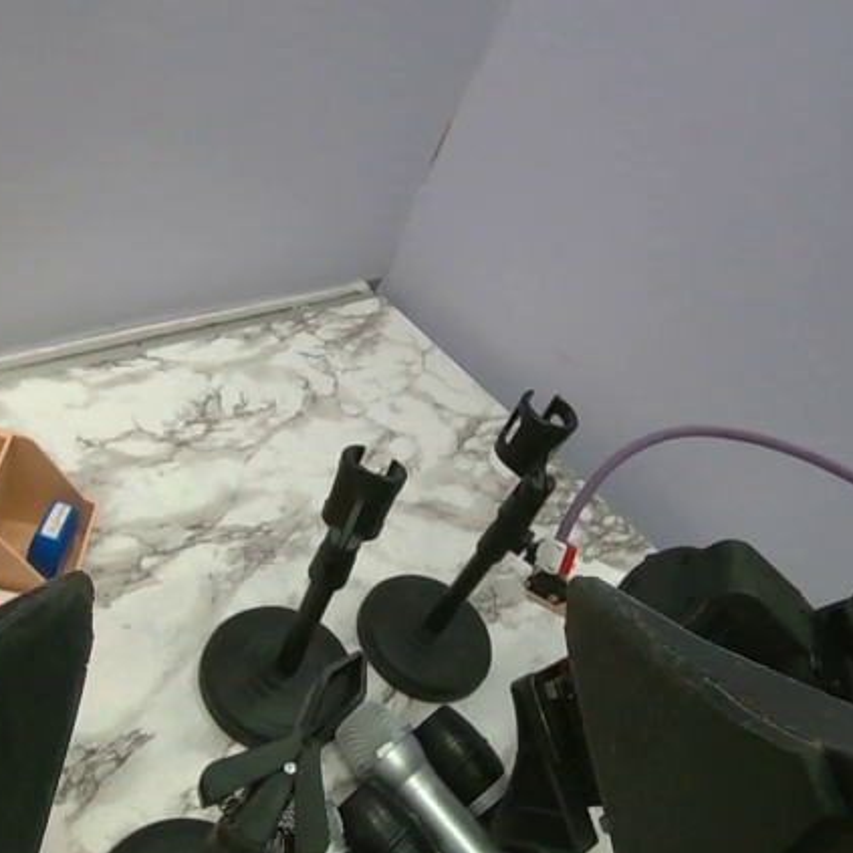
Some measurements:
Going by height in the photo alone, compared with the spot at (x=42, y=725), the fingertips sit higher.
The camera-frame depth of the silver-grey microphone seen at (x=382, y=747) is 51.4 centimetres.
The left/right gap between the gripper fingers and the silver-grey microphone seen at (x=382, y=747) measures 1.9 centimetres to the right.
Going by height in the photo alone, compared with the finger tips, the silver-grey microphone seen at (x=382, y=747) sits lower.
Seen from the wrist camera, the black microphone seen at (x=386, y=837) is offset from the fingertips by 2.0 centimetres to the right.
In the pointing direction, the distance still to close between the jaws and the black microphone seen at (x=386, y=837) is 6.5 centimetres.
